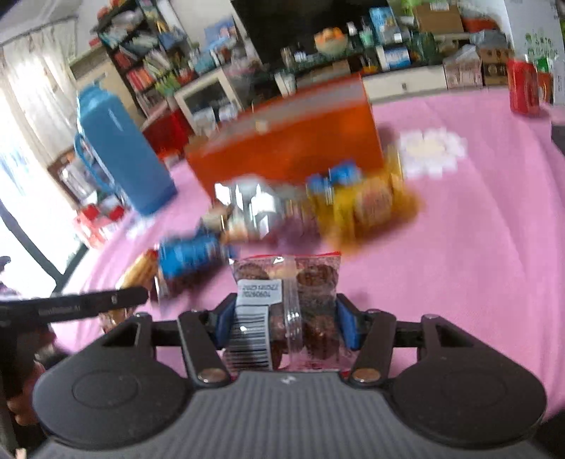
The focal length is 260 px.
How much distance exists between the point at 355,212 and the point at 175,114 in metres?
1.979

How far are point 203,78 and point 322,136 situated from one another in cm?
174.1

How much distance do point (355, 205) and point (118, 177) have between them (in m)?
0.542

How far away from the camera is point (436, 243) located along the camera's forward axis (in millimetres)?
219

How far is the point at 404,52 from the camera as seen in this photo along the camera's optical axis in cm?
116.1

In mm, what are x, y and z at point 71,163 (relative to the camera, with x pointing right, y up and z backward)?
(-1612, 522, -1378)

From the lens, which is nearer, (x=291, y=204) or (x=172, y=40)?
(x=291, y=204)

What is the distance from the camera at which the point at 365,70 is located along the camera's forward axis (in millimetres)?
1340

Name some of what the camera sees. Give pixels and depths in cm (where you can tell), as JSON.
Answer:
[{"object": "blue thermos", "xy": [120, 155], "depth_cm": 48.4}, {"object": "red can", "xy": [524, 87]}, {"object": "white barcode label", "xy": [253, 325], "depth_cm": 11.2}]

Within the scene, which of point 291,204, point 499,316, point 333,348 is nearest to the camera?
point 333,348

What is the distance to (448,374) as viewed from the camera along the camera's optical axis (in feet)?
0.161

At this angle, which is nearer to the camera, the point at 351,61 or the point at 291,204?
the point at 291,204

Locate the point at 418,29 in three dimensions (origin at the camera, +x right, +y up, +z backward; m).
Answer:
(0.814, 1.310, -1.148)

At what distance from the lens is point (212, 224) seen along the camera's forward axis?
14.45 inches

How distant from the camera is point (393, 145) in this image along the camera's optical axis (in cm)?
37.2

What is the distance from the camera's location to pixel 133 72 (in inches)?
69.90

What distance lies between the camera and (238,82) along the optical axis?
5.262ft

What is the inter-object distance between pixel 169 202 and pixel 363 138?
0.472 metres
